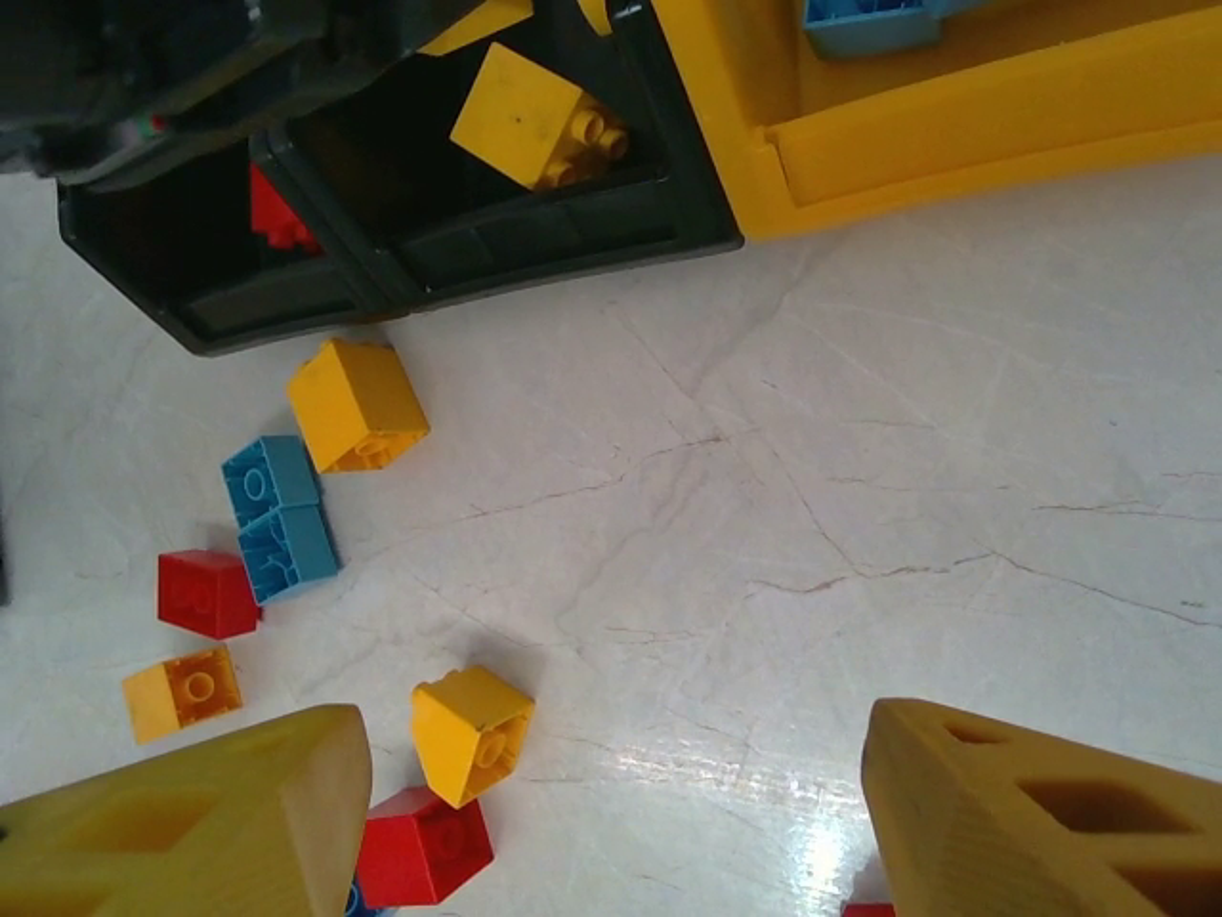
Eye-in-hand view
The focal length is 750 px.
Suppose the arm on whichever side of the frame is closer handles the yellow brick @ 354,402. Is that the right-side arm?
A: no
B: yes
A: no
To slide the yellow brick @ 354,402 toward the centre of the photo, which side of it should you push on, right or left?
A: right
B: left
B: left
